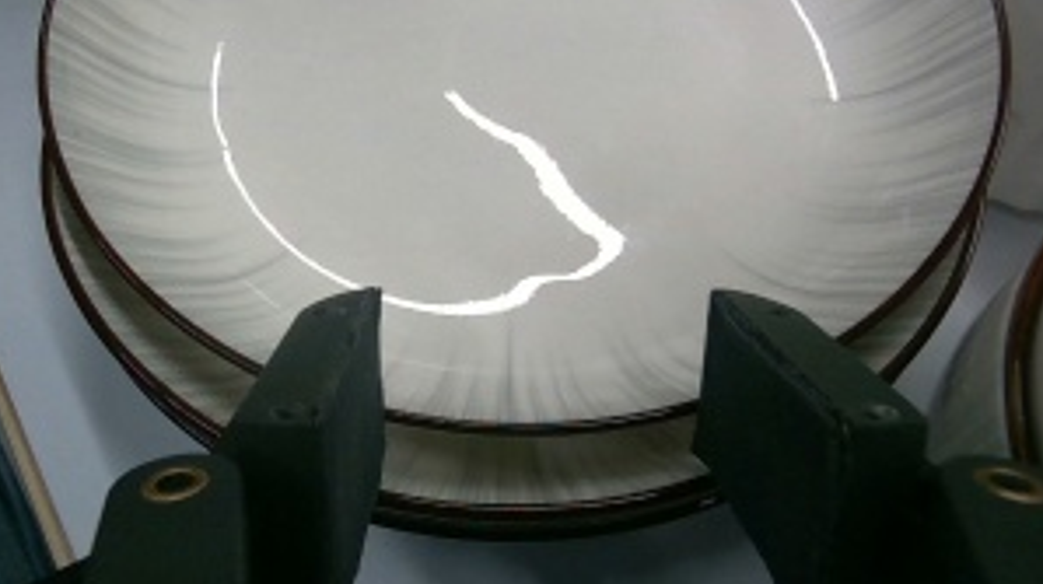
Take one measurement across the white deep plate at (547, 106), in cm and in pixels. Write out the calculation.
Actual span ≈ 15.7 cm
Edge pixels: (54, 155), (988, 155)
Span in the image = 988 - 54 = 934 px
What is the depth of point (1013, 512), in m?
0.057
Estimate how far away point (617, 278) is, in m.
0.154
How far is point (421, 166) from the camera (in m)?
0.168
